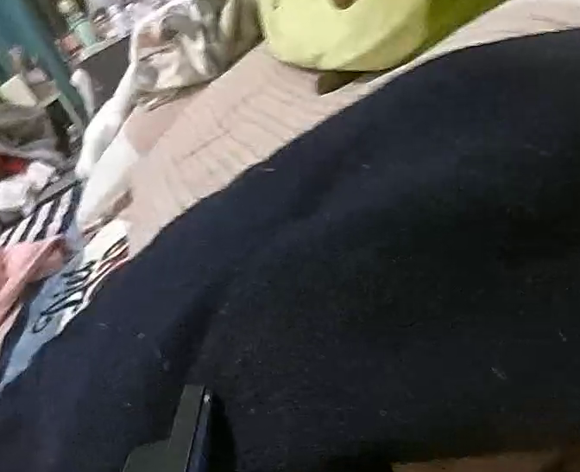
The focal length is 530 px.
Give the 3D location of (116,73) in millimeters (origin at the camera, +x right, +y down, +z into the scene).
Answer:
(-463, -447, 1349)

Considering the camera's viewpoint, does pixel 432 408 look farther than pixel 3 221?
No

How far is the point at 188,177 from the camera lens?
0.45 metres

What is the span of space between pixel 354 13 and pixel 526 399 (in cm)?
35.0

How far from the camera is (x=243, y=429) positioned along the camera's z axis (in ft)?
0.32

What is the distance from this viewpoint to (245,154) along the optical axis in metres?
0.41

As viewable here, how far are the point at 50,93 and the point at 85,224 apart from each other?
7.099ft

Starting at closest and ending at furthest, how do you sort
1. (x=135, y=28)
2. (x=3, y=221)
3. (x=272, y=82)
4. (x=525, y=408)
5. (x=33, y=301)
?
(x=525, y=408), (x=272, y=82), (x=33, y=301), (x=135, y=28), (x=3, y=221)

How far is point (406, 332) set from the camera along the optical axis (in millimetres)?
97

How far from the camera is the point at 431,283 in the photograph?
0.328 ft

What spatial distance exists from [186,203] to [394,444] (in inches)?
13.09

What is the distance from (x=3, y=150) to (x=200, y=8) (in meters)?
1.56

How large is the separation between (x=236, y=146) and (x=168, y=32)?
0.34 m

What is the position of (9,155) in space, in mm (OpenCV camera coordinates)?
(-1083, -328, 1848)

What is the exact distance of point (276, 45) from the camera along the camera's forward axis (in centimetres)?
53.4

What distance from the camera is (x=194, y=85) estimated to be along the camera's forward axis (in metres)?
0.73

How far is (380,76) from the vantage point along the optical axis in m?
0.40

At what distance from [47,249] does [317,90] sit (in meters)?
0.45

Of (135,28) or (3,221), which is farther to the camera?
(3,221)

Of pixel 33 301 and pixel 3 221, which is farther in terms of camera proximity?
pixel 3 221

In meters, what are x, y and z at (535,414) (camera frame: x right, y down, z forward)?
(0.044, 0.031, 0.083)

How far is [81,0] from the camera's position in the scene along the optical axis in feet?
8.77

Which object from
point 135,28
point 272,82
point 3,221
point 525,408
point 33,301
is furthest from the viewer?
point 3,221
